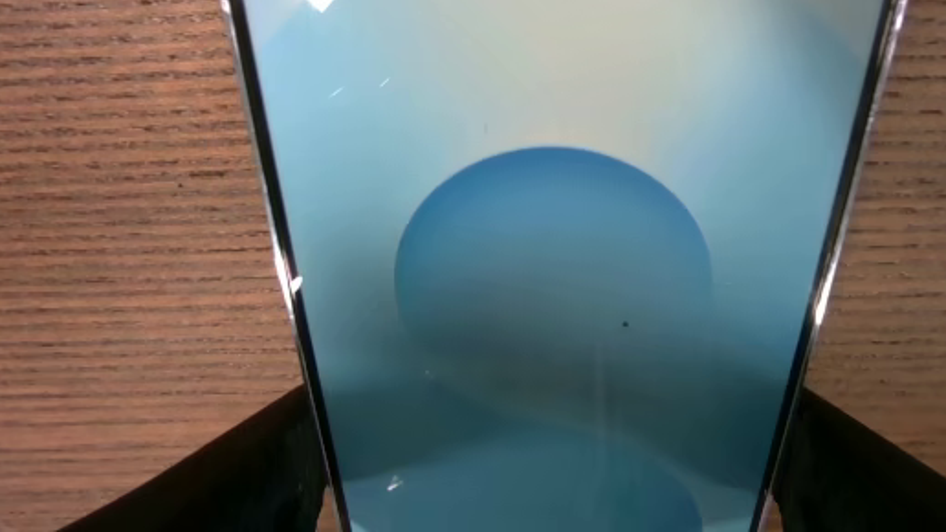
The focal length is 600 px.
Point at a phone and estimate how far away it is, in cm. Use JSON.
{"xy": [561, 74], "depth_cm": 6.9}
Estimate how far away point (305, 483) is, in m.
0.086
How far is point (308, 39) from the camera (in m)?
0.067
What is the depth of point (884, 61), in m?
0.071
